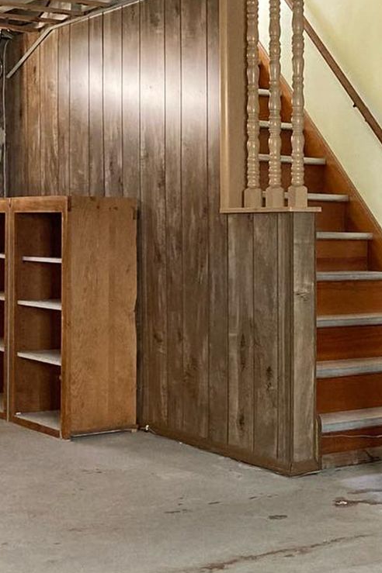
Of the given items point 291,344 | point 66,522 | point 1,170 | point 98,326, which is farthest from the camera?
point 1,170

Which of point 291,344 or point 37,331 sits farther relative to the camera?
point 37,331

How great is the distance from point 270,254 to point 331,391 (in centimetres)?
76

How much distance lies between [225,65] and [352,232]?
4.41 ft

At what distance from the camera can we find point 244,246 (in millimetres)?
4837

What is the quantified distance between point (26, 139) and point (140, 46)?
1434mm

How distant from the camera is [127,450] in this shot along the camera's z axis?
5.09 metres

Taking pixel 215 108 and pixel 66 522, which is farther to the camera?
pixel 215 108

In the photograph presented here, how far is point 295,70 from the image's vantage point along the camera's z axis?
15.4 feet

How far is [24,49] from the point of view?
664 centimetres

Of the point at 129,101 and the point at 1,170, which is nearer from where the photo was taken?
the point at 129,101

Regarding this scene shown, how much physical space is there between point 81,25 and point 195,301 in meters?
1.91

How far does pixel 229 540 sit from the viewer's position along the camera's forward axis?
3658 mm

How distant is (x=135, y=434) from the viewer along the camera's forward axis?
18.0 feet

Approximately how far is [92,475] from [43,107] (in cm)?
273

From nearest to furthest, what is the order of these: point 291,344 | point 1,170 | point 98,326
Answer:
point 291,344
point 98,326
point 1,170

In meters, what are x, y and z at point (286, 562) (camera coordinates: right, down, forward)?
(0.31, 0.90, 3.42)

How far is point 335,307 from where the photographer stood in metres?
5.25

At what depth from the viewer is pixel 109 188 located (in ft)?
19.0

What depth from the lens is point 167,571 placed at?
3.32 metres

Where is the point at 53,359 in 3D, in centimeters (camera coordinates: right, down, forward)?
(-73, 39, 554)

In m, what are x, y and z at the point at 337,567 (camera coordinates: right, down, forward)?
(0.47, 0.91, 3.36)

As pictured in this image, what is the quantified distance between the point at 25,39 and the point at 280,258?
9.53 feet
